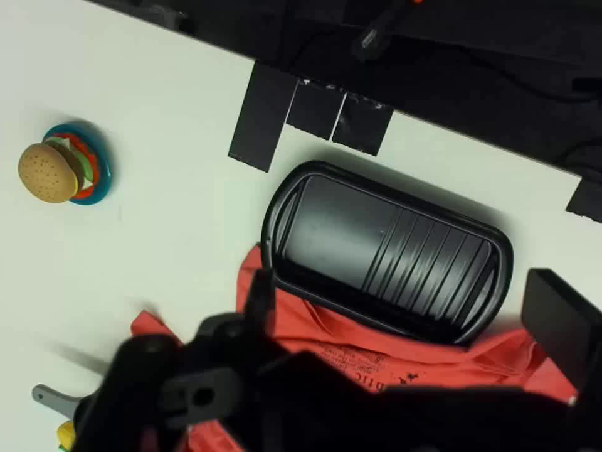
* **camera range to the spot at 372,132:** 0.486 m.
* **nearer the camera, the spot at 572,120 or the spot at 329,261:** The spot at 329,261.
* **the toy burger depth estimate:** 0.522 m.
